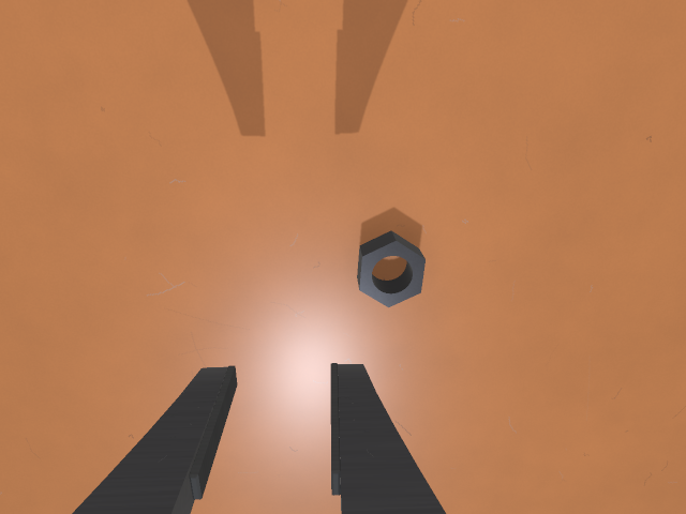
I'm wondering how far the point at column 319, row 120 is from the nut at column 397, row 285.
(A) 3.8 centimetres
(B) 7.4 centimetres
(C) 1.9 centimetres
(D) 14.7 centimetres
B

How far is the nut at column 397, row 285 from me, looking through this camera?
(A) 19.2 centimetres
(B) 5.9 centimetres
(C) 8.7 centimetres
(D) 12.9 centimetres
A

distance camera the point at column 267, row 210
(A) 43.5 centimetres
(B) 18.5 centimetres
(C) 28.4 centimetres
B

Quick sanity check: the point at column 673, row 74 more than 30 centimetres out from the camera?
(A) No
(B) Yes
A

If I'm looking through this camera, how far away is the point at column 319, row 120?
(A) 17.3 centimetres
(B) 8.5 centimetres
A

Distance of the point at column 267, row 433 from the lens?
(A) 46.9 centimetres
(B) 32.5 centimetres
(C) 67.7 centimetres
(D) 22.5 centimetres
D

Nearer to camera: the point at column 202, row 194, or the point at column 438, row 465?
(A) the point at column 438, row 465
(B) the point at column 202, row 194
B

